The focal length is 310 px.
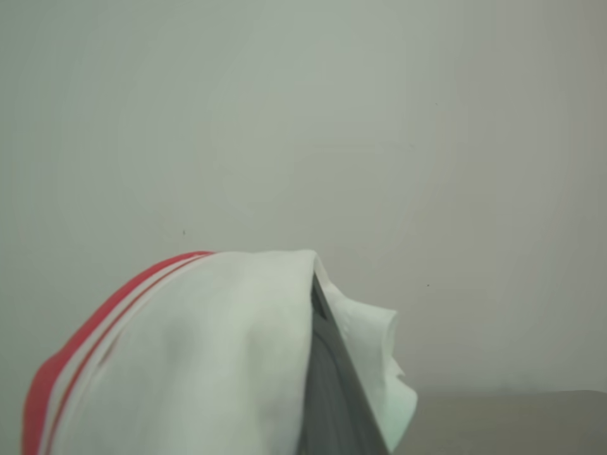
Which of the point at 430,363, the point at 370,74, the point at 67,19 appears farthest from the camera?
the point at 430,363

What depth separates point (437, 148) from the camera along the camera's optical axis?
0.696 meters

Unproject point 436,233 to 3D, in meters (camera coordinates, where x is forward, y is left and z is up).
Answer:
(0.718, -0.304, -0.014)

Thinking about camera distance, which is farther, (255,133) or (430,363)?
(430,363)

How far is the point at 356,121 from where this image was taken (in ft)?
2.098

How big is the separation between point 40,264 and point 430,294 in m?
0.794

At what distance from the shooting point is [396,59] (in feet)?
2.119

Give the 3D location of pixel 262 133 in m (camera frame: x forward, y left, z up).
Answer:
(0.593, 0.078, 0.178)

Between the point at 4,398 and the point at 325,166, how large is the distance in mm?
752

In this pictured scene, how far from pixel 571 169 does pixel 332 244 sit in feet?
2.239

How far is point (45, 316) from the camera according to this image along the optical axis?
20.28 inches

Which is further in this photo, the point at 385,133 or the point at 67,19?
the point at 385,133

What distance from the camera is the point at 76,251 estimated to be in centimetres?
52.2

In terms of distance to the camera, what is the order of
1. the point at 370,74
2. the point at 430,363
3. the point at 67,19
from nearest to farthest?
the point at 67,19
the point at 370,74
the point at 430,363

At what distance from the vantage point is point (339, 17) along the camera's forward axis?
60.4 cm

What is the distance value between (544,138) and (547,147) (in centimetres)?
2.5

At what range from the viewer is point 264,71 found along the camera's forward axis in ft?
1.906

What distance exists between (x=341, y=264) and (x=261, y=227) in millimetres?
190

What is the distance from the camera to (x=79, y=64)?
500 mm

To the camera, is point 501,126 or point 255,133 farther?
point 501,126

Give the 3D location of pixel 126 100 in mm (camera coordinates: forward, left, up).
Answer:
(525, 301, 217)

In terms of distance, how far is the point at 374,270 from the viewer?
0.685 m

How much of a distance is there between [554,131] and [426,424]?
0.757 metres
